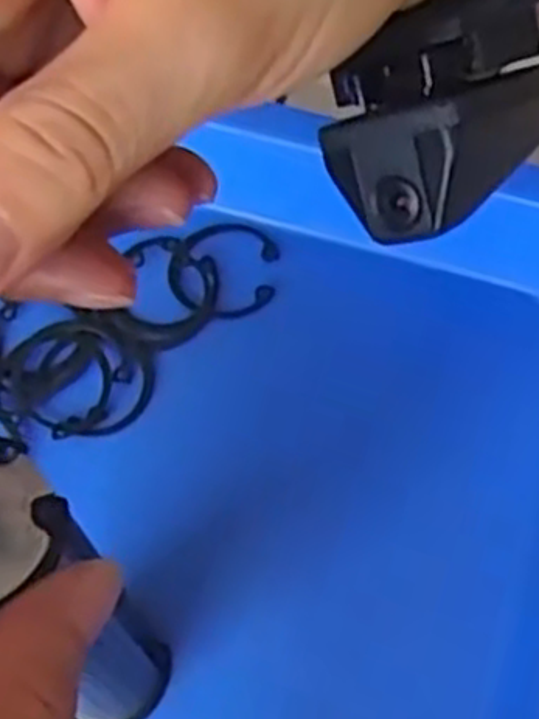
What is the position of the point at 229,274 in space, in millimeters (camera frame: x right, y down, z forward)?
(-13, -28, 345)

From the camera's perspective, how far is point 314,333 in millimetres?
334

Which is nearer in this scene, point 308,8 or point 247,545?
point 308,8

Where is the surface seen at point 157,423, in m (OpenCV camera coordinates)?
(-0.034, 0.019, 0.325)

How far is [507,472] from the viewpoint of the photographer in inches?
12.48

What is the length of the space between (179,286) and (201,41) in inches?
7.46

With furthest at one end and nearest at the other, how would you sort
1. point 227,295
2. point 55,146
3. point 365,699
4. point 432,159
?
point 227,295, point 365,699, point 432,159, point 55,146

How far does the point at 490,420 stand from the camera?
32.2 cm

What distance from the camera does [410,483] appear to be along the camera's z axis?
1.055ft

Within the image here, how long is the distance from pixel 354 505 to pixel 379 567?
2.0 centimetres

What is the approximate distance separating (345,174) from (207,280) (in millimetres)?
124

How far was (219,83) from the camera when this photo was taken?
0.15m

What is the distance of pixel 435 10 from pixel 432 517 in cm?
15.9

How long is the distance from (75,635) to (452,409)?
0.591 feet

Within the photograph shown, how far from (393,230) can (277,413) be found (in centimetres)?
11.7

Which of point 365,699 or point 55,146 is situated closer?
point 55,146

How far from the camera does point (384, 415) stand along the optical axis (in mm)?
327

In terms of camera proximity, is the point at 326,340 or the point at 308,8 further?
the point at 326,340

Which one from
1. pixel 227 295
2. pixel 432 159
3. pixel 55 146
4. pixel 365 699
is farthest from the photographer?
pixel 227 295

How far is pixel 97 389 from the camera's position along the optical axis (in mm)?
326

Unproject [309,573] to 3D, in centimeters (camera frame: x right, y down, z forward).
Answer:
(1.2, 6.4, 31.7)

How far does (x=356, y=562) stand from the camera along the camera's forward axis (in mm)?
317

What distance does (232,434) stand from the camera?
0.33 m
